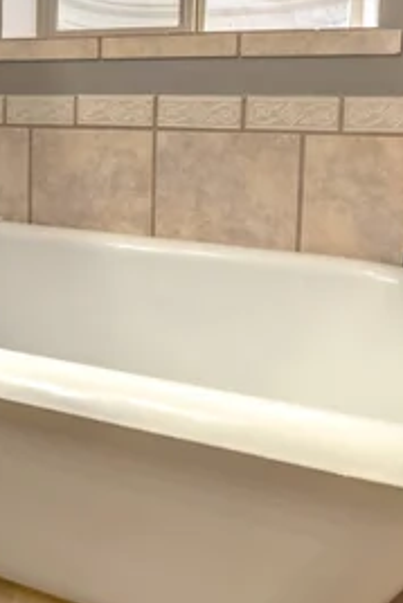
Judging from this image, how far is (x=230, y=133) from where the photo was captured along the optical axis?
1190 millimetres

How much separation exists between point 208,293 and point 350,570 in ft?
1.88

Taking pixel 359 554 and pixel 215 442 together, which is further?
pixel 359 554

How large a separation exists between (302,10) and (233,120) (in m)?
0.44

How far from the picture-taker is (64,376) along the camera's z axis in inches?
21.7

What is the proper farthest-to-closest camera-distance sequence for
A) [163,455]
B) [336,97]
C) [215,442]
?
[336,97], [163,455], [215,442]

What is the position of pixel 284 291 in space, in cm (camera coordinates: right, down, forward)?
(15, -3, 112)

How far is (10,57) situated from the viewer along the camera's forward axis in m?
1.21

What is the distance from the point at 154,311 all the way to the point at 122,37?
601 millimetres

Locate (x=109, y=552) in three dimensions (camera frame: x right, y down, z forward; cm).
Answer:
(-11, 27, 72)

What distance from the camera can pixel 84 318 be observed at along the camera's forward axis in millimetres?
1200

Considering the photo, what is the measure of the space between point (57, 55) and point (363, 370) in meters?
0.90

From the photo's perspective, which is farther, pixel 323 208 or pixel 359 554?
pixel 323 208

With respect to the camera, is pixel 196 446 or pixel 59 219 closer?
pixel 196 446

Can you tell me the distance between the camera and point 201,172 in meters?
1.22

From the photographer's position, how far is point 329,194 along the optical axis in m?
1.19

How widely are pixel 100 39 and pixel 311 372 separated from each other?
0.81m

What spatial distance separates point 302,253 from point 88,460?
0.68 m

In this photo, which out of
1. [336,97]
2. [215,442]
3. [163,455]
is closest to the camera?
[215,442]

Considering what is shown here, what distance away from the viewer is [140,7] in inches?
55.5

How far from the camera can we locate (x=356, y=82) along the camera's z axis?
113 centimetres

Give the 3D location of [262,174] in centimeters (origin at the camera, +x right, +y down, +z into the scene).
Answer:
(13, -27, 121)

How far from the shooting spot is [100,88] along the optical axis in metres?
1.21
